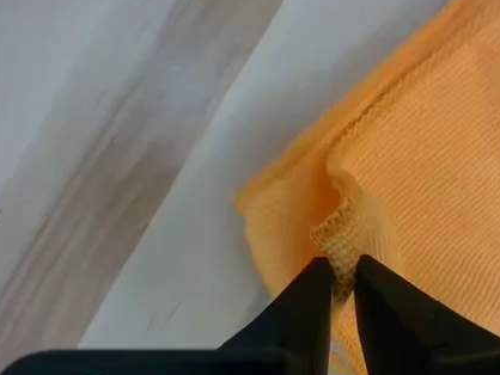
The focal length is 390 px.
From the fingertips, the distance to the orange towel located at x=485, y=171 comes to 65 millimetres.
